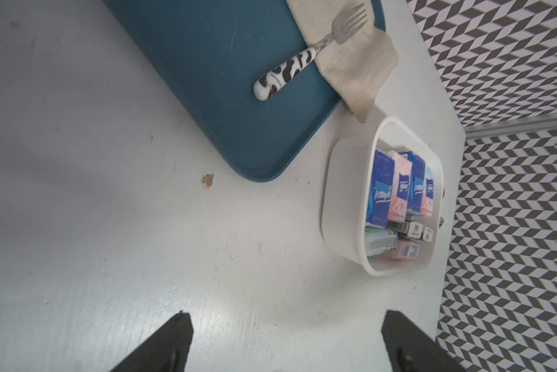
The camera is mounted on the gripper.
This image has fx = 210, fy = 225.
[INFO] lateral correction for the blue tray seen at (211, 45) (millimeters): left by 49
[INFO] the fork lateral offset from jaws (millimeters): left by 4
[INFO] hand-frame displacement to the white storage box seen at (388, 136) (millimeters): right by 144, up by 33, forward by 203
